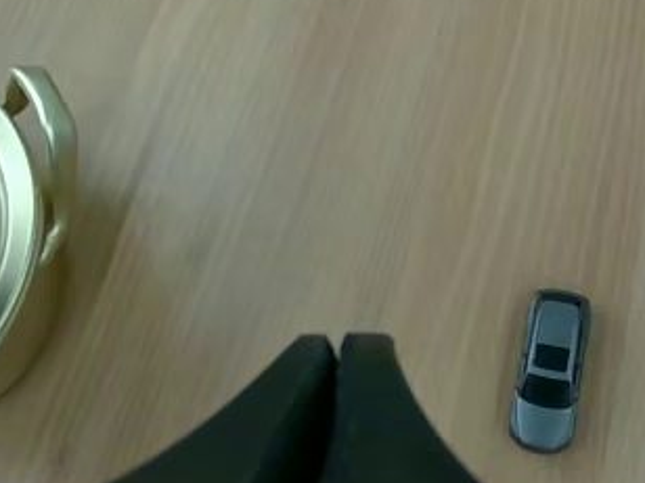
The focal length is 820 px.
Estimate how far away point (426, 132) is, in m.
0.398
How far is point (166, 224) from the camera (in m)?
0.387
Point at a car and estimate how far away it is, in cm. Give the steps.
Location: (560, 314)
Opposite edges: (538, 451), (562, 292)
Size in pixels = √((562 − 538)² + (451 − 292)²) = 161 px
True size ≈ 6.5 cm
Depth = focal length × true size ÷ size in pixels = 820 × 6.5 ÷ 161 = 33.1 cm
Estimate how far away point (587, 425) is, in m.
0.342
